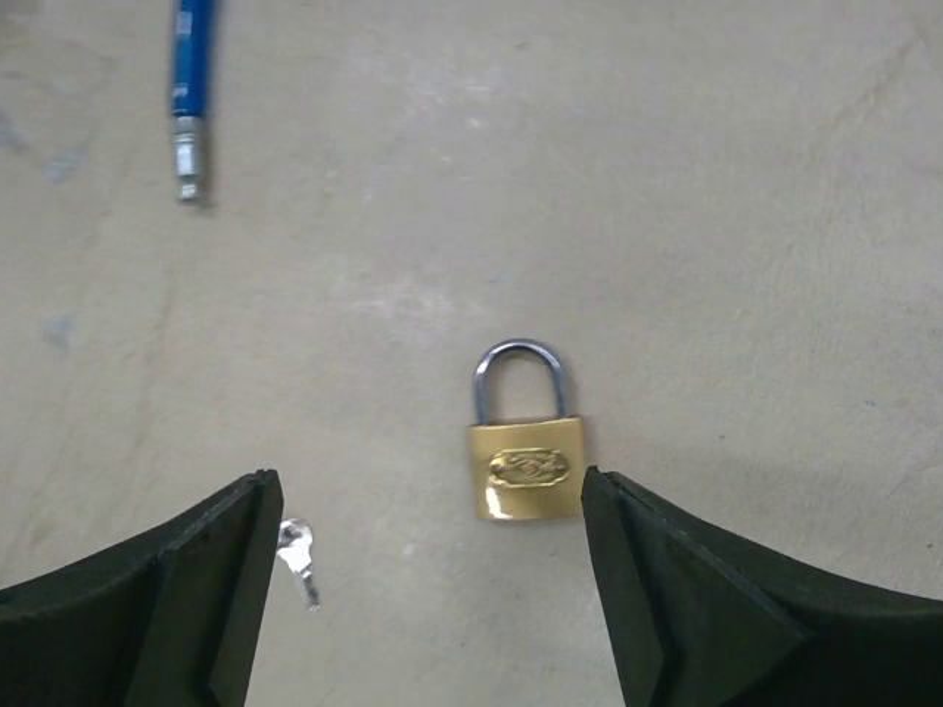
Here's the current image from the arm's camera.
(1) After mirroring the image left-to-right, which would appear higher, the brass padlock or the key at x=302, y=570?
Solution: the brass padlock
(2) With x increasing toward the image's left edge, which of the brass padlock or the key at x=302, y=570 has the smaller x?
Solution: the brass padlock
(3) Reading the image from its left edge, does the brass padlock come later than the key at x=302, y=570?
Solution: yes
